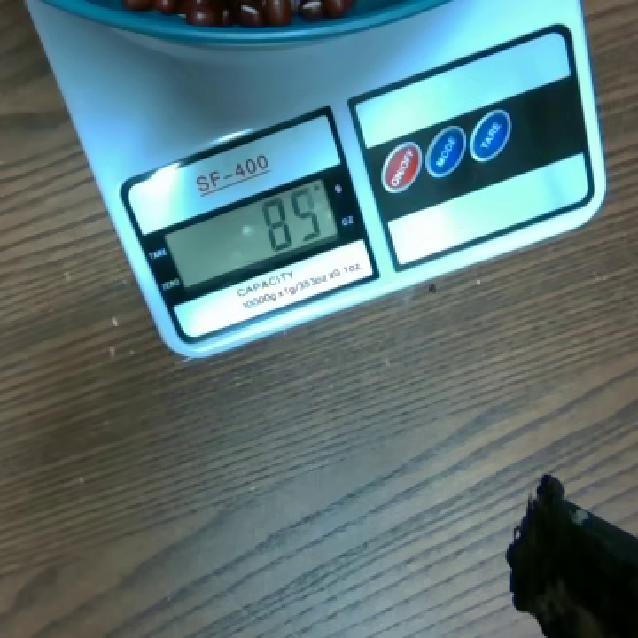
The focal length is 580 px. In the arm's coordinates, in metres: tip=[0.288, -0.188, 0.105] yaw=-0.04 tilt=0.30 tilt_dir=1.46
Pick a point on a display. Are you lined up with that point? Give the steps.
Display: at (277, 227)
Spot straight below the gripper: (247, 364)
Offset right in the picture ~ 0.008 m
Offset up in the picture ~ 0.049 m
Picture right, in the arm's axes = (cos(yaw), sin(yaw)) = (cos(-0.04), sin(-0.04)) = (0.999, -0.040)
Picture up, in the arm's axes = (-sin(yaw), cos(yaw)) = (0.040, 0.999)
Move = offset right * picture right + offset up * picture up = 0.008 * (0.999, -0.040) + 0.049 * (0.040, 0.999) = (0.010, 0.049) m
New position = tip + move = (0.288, -0.188) + (0.010, 0.049) = (0.298, -0.139) m
Distance to move = sqrt(0.010**2 + 0.049**2) = 0.050 m
Lined up (within 0.02 m)? 0.050 >= 0.02, so no
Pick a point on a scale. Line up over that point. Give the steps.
Scale: at (323, 169)
Spot straight below the gripper: (247, 364)
Offset right in the picture ~ 0.022 m
Offset up in the picture ~ 0.067 m
Picture right, in the arm's axes = (cos(yaw), sin(yaw)) = (cos(-0.04), sin(-0.04)) = (0.999, -0.040)
Picture up, in the arm's axes = (-sin(yaw), cos(yaw)) = (0.040, 0.999)
Move = offset right * picture right + offset up * picture up = 0.022 * (0.999, -0.040) + 0.067 * (0.040, 0.999) = (0.025, 0.066) m
New position = tip + move = (0.288, -0.188) + (0.025, 0.066) = (0.313, -0.122) m
Distance to move = sqrt(0.025**2 + 0.066**2) = 0.071 m
Lined up before moving (within 0.02 m)? 0.071 >= 0.02, so no
